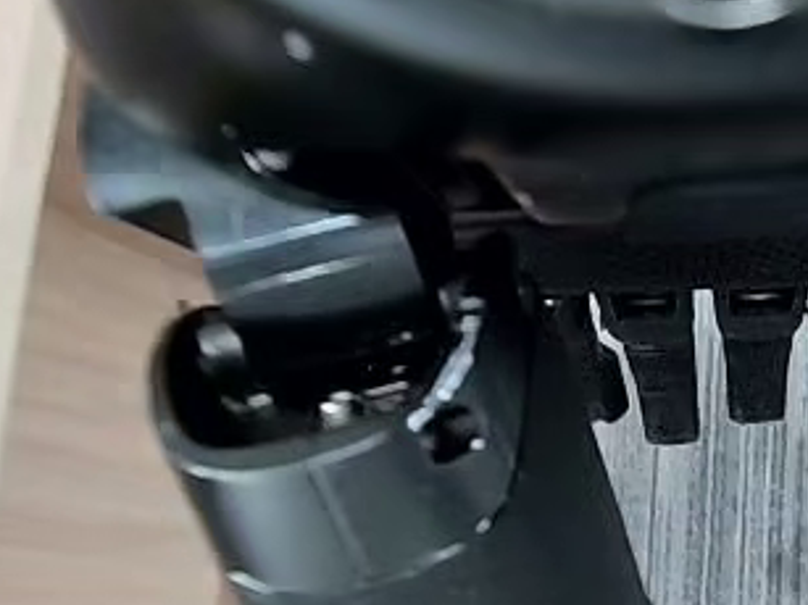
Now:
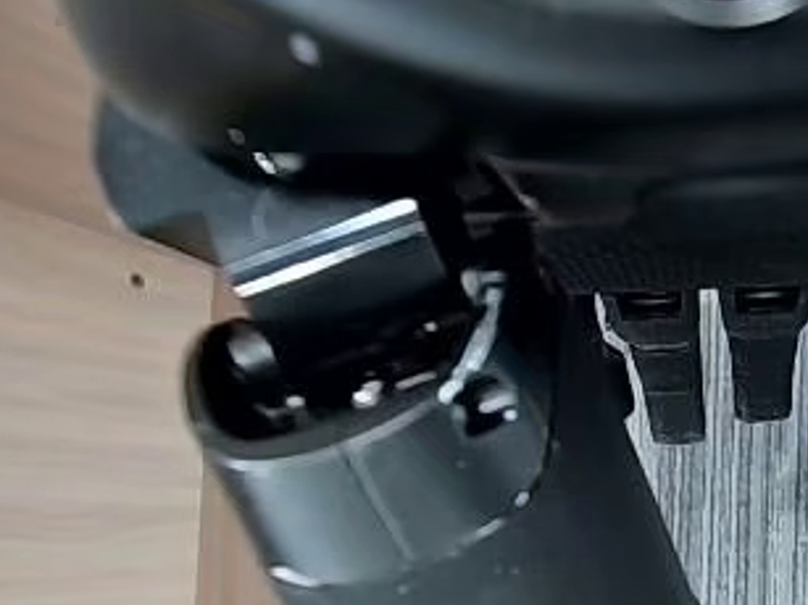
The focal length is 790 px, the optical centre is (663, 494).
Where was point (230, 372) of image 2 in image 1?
on the gripper
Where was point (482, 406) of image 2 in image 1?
moved
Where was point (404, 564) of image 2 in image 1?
moved
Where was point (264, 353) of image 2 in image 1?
on the gripper
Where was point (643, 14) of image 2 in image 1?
on the gripper
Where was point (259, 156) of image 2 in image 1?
on the gripper
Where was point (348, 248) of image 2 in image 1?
moved
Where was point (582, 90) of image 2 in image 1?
on the gripper
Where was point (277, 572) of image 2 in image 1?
on the gripper
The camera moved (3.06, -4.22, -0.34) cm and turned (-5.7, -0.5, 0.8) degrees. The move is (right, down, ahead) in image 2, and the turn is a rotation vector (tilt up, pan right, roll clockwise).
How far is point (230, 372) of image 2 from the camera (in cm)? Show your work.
Same point in image 1: it moves with the camera, so can't triangulate
Estimated depth ≈ 6.9 cm
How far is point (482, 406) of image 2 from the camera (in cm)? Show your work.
Same point in image 1: it moved, so can't triangulate
Estimated depth ≈ 6.4 cm
